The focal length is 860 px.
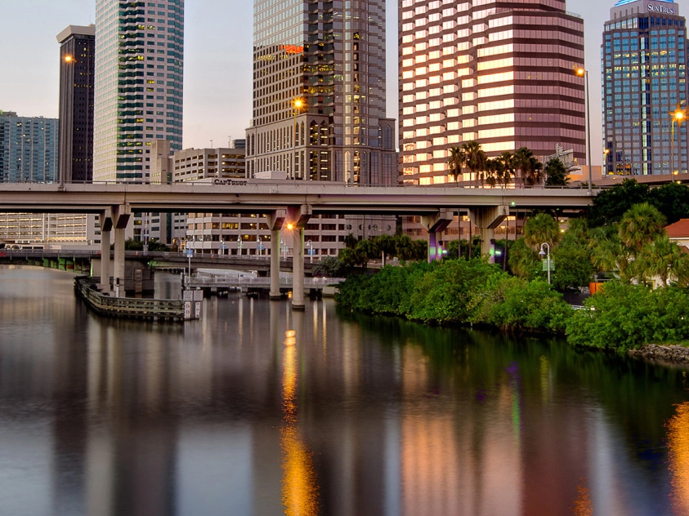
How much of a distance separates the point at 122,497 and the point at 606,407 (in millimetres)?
25513

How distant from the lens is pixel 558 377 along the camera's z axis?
2074 inches

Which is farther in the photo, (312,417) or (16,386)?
(16,386)

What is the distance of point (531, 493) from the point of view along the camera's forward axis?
28.8 meters

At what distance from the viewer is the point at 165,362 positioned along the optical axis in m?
59.4

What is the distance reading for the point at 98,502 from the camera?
27.2m

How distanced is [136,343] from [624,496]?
4926 cm

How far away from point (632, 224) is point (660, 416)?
38143 mm

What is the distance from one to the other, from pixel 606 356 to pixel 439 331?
2156 centimetres

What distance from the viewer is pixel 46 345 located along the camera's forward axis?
69.9 m

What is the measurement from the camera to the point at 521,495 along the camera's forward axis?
2866 cm

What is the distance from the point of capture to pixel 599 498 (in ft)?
93.1

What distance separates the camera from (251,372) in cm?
5478

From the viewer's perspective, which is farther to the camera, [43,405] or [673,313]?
[673,313]

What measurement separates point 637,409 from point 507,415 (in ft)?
21.5

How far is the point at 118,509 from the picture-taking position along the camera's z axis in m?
26.6

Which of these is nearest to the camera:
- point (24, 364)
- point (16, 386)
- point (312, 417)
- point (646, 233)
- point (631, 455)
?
point (631, 455)

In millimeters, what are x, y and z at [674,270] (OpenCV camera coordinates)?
(24768, 857, 65792)

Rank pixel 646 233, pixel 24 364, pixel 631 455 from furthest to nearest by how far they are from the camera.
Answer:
pixel 646 233, pixel 24 364, pixel 631 455

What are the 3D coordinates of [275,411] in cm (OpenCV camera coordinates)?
(-342, 746, 4273)

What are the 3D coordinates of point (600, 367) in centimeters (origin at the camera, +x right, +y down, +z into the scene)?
(1629, 694, 5624)

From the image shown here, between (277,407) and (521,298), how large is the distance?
37.3 m

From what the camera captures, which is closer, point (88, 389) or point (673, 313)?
point (88, 389)
